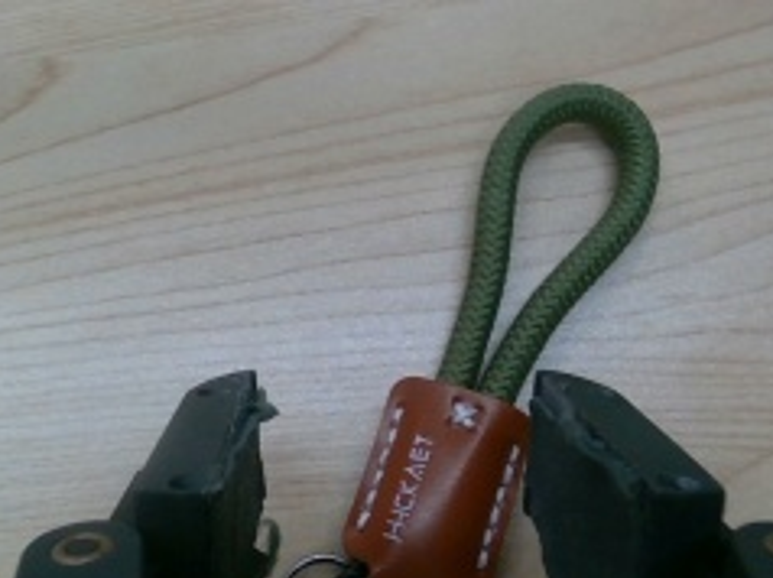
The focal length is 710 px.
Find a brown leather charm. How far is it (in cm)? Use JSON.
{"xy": [443, 472], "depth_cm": 11.4}
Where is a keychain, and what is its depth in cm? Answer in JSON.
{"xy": [423, 527], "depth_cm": 11.2}
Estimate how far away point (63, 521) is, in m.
0.128
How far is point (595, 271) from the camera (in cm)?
12.6
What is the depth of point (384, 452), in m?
0.118
